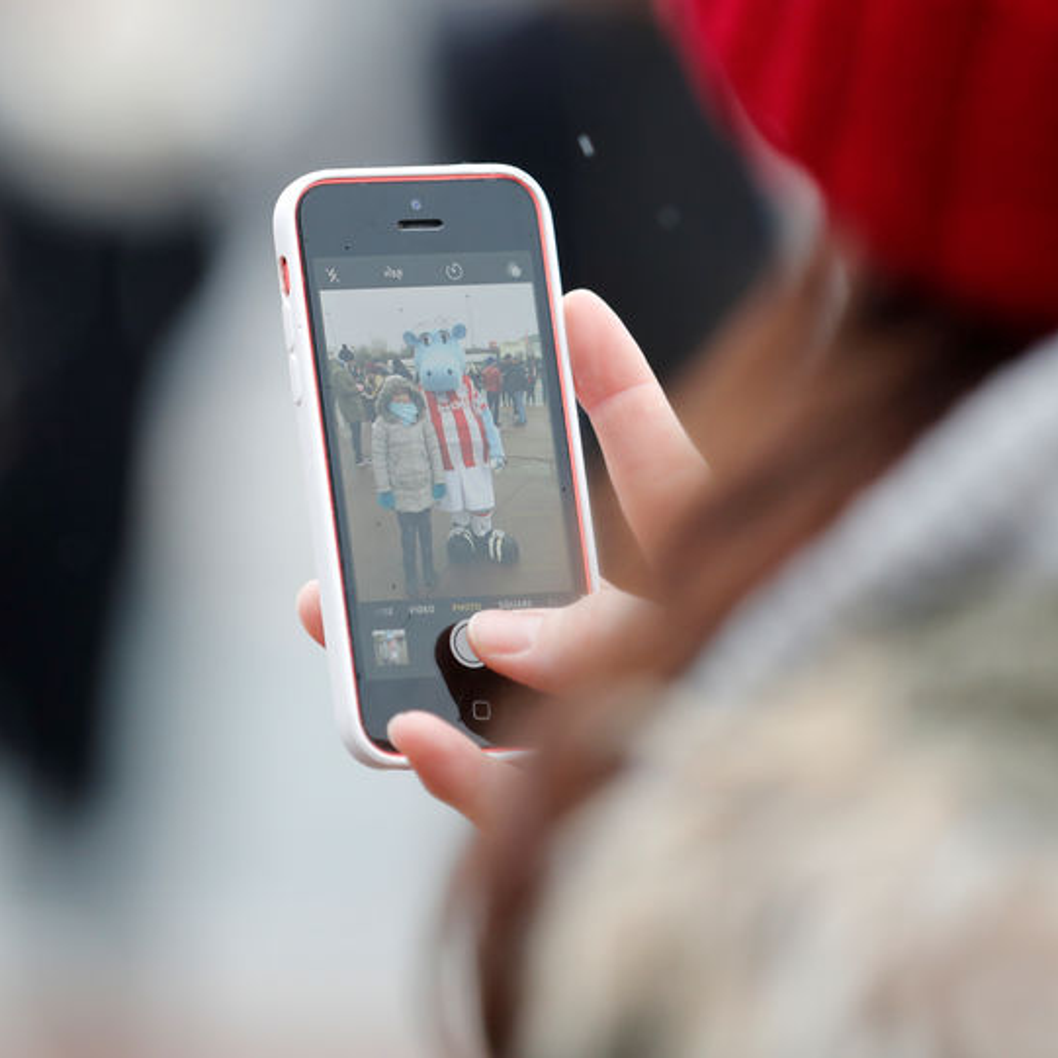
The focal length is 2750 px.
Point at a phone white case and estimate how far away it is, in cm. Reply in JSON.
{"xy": [321, 452], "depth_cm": 57.1}
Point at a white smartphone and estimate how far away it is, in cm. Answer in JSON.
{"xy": [427, 429], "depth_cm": 58.5}
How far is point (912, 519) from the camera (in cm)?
32.3
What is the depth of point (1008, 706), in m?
0.31
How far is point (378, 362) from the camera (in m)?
0.58
